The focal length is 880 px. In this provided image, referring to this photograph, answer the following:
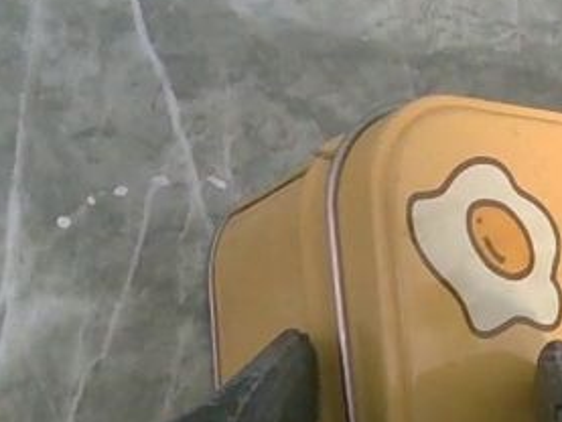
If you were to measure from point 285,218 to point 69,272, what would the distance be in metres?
0.043

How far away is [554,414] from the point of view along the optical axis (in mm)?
106

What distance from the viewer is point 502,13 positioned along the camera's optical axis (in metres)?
0.222

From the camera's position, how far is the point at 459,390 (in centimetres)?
12.9

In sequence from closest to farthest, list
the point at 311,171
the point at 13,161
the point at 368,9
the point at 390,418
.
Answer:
the point at 390,418, the point at 311,171, the point at 13,161, the point at 368,9

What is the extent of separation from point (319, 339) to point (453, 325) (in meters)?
0.021

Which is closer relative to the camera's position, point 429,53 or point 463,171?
point 463,171

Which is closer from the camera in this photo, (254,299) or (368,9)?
(254,299)

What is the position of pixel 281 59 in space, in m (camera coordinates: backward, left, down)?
(-0.193, -0.001, -0.032)

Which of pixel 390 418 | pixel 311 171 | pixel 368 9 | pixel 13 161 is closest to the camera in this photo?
pixel 390 418

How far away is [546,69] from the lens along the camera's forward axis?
8.84 inches

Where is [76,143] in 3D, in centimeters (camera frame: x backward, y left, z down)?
(-17.3, 3.6, -1.2)

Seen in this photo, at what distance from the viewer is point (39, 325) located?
0.164 m

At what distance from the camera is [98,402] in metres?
0.165

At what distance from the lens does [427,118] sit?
0.458ft

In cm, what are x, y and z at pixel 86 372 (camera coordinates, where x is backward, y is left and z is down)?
(-16.5, 3.4, 2.9)

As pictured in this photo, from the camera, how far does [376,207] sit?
0.133 meters

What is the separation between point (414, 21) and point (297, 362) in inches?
4.35

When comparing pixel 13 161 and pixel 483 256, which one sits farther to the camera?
pixel 13 161

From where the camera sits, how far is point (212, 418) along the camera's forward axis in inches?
4.20

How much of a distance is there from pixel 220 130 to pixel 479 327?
0.245 feet

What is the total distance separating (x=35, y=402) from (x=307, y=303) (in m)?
0.053

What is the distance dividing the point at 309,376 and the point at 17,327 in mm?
60
